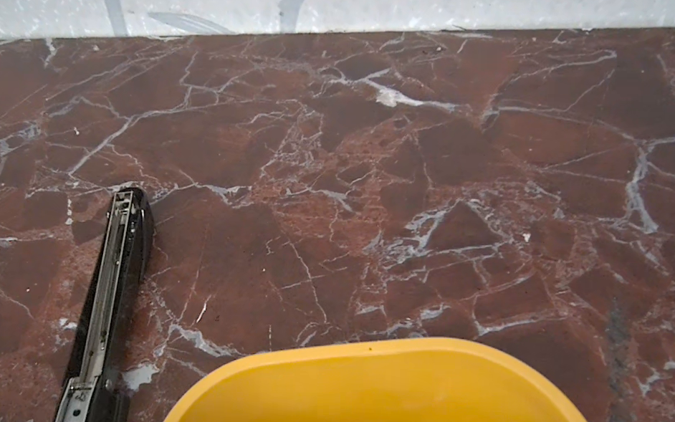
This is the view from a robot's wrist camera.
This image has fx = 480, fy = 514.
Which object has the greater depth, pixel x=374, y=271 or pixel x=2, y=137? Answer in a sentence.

That's pixel x=2, y=137.

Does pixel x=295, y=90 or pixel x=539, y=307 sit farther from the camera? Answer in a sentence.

The farther one is pixel x=295, y=90.

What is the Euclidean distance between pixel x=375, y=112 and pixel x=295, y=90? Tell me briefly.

roughly 0.077m

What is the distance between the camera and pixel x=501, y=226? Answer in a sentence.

It's 0.337m away.

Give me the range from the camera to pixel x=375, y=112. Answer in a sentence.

The depth is 0.422m.

